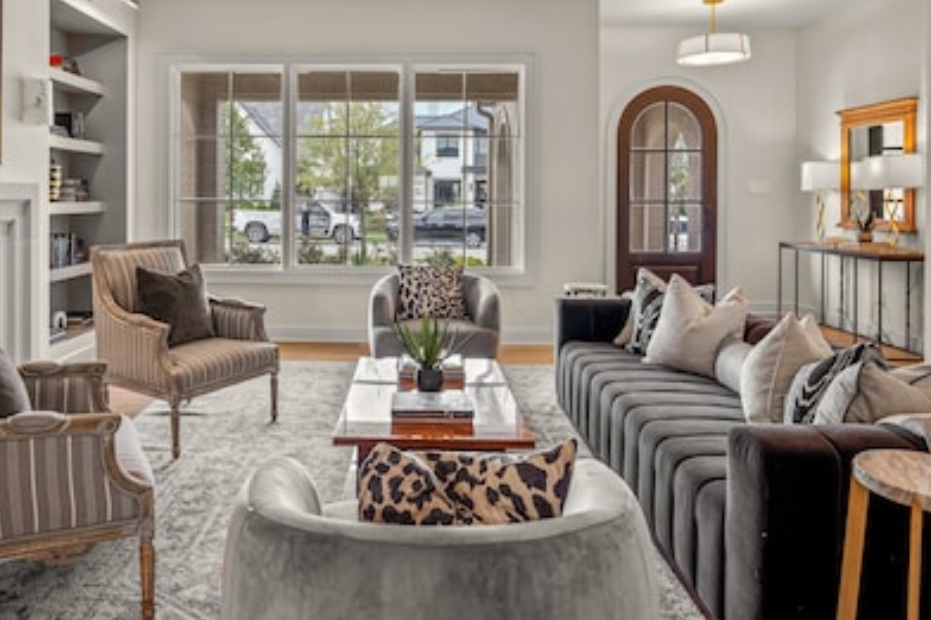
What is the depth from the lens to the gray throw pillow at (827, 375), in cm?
229.7
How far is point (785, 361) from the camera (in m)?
2.574
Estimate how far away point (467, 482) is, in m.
1.386
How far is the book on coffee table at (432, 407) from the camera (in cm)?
301.6
